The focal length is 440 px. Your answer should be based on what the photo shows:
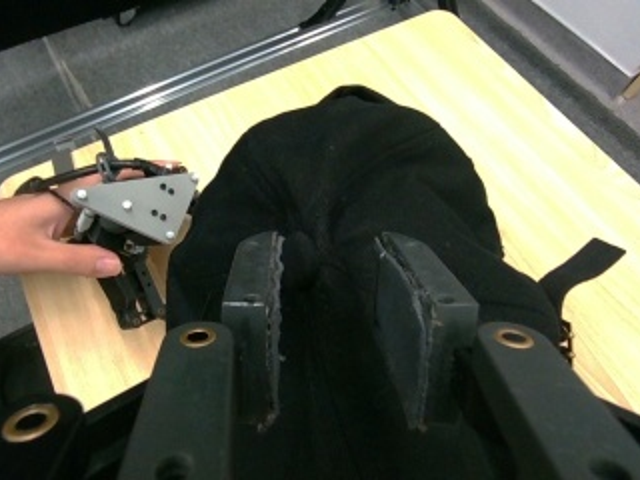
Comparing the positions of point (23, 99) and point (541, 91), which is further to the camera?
point (541, 91)

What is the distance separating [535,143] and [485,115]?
0.206 ft

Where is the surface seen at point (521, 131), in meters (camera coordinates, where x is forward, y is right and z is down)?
(0.506, 0.227, -0.124)

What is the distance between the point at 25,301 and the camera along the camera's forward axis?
1006 mm

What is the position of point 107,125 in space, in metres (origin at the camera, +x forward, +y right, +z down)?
(1.221, -0.619, -0.335)

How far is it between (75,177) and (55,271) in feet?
0.228

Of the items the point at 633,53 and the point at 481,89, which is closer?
the point at 481,89

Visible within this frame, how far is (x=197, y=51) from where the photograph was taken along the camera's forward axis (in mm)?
1379

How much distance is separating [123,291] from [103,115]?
3.664ft

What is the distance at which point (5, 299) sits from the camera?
39.61 inches

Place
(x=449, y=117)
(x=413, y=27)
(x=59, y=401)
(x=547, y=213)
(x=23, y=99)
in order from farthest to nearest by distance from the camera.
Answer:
(x=23, y=99), (x=413, y=27), (x=449, y=117), (x=547, y=213), (x=59, y=401)

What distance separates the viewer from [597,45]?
53.17 inches

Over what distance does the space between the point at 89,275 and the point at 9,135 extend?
46.72 inches

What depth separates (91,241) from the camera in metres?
0.307

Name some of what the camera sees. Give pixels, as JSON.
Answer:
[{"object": "cap", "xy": [349, 201]}]

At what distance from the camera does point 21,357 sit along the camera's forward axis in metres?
0.442

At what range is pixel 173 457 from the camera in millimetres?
48

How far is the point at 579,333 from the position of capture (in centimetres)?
40.3
